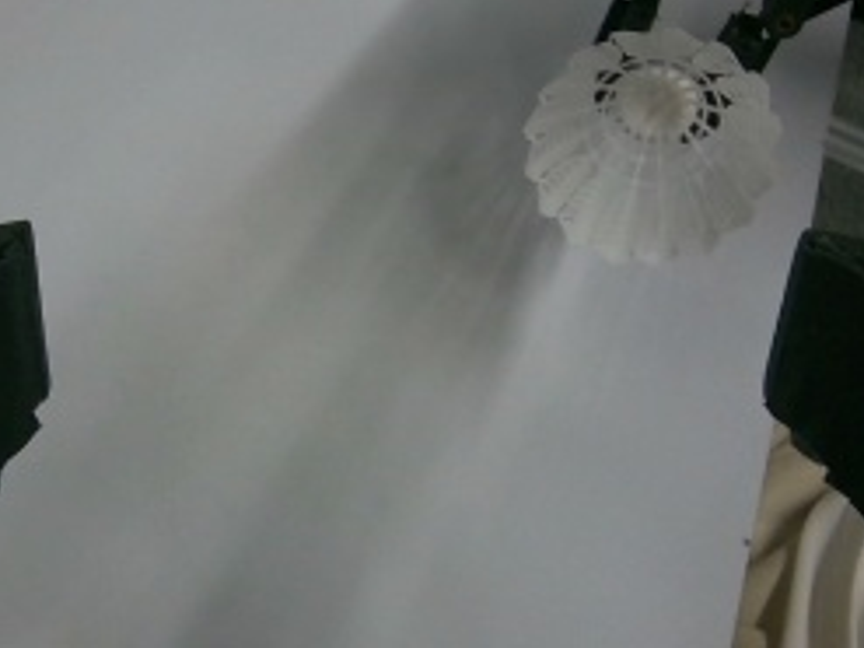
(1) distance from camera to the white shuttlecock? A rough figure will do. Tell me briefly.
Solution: 22 centimetres or so.
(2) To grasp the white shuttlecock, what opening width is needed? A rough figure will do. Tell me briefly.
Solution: About 7 centimetres, judging by the image.
